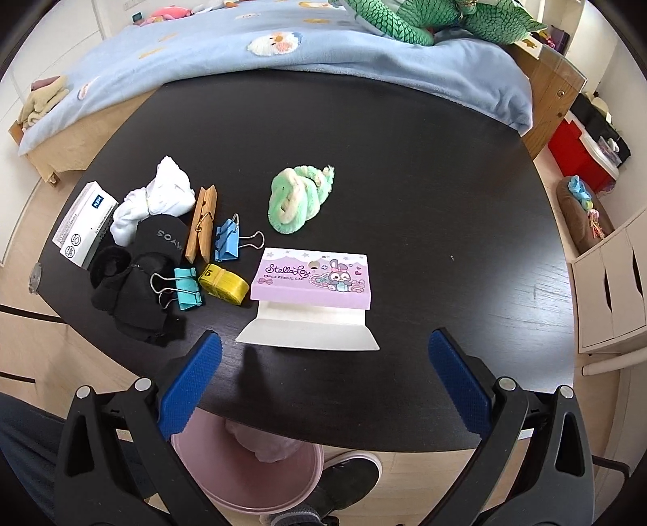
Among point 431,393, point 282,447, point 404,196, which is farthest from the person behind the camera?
point 282,447

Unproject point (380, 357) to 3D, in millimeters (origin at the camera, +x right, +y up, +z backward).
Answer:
(33, -55, -133)

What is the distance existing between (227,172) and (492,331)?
23.6 cm

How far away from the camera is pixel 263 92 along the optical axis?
0.244m

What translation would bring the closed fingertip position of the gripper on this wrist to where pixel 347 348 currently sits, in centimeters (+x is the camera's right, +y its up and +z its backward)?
(1.3, -1.3, -0.5)

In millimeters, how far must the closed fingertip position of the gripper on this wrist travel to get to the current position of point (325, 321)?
11

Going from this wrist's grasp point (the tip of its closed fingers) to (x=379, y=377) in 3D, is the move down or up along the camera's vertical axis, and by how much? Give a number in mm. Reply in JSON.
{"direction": "down", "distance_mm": 29}

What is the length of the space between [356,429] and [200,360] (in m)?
0.091

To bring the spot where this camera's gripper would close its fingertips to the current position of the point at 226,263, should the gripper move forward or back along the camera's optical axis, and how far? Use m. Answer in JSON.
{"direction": "forward", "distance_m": 0.025}

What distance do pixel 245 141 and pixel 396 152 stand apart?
0.138 m

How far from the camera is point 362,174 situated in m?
0.188

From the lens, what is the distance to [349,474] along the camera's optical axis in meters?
0.345

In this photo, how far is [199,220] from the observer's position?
15.4 cm

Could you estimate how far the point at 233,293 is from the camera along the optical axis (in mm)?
129

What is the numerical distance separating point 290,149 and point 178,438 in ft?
1.255

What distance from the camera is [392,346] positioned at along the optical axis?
5.33 inches

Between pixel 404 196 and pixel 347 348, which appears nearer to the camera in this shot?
pixel 347 348

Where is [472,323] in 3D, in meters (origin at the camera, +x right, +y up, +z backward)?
(0.099, -0.041, -0.141)

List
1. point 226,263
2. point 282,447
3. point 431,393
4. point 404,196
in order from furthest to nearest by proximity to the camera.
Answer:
point 282,447, point 404,196, point 226,263, point 431,393

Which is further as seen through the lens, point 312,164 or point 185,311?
point 312,164

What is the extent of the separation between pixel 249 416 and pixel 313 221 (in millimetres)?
131

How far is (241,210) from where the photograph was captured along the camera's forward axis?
6.73 inches

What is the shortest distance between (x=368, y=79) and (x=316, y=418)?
0.371 m

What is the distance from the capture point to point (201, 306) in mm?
141

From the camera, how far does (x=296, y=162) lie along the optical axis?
0.191 meters

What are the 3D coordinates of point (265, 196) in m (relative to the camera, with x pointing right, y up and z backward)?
(-0.043, 0.048, -0.176)

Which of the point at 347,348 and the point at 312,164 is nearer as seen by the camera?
the point at 347,348
